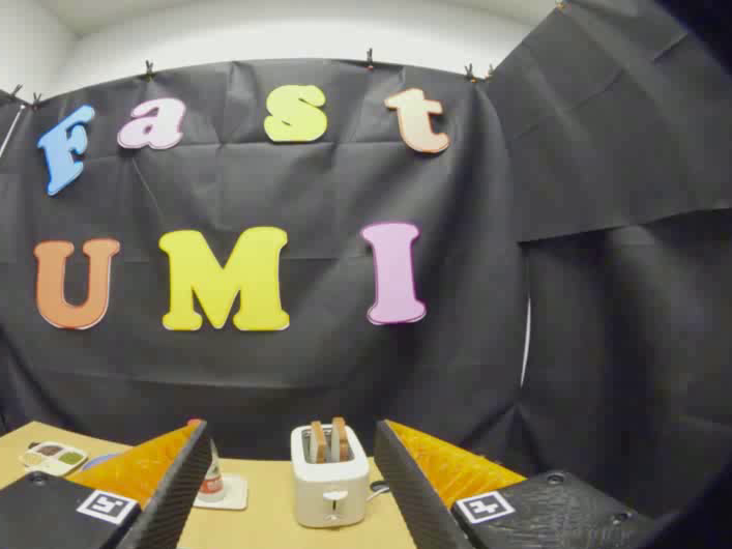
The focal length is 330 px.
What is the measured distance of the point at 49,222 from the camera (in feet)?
2.217

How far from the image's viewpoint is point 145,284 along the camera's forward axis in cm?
75.0

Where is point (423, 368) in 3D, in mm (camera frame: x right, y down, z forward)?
(171, 296, 896)

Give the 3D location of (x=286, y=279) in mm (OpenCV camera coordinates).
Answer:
(-203, 14, 838)

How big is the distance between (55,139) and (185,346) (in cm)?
100.7

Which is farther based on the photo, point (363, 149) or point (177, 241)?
point (363, 149)

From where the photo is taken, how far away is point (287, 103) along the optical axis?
88.4cm

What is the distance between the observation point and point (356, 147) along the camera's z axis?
0.909 metres

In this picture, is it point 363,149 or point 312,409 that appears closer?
point 312,409

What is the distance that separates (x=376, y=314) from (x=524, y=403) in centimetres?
55.7

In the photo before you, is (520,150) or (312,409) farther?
(520,150)

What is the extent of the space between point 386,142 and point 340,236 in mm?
368

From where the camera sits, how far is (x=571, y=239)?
74.3 cm

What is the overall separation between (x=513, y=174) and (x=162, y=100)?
3.840 ft

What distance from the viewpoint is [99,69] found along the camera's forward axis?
76.9cm

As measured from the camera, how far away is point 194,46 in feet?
2.817

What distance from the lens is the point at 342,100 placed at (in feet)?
3.033

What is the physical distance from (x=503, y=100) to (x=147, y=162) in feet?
3.874

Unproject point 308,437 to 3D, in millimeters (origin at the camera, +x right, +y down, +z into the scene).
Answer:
(-97, 357, 560)

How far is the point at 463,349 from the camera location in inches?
35.40

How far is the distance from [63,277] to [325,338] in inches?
31.99
